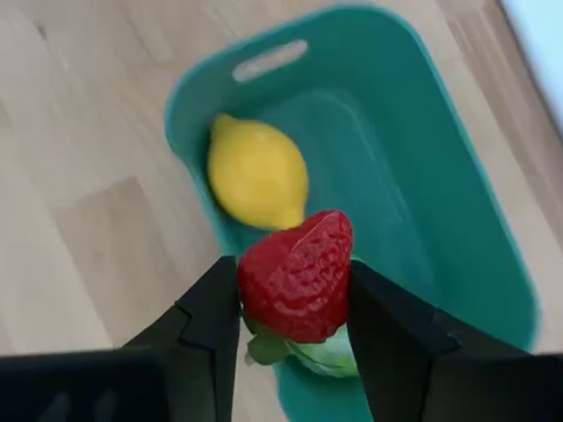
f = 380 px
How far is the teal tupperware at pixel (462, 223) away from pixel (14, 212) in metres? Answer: 0.217 m
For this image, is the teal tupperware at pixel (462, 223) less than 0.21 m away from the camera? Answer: yes
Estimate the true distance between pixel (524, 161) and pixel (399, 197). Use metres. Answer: 0.071 m
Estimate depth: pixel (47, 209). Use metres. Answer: 0.191 m
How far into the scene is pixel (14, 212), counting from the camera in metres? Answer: 0.190 m
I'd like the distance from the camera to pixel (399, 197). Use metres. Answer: 0.199 m
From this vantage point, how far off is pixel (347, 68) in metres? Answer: 0.178 m
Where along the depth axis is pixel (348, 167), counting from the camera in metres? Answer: 0.197 m
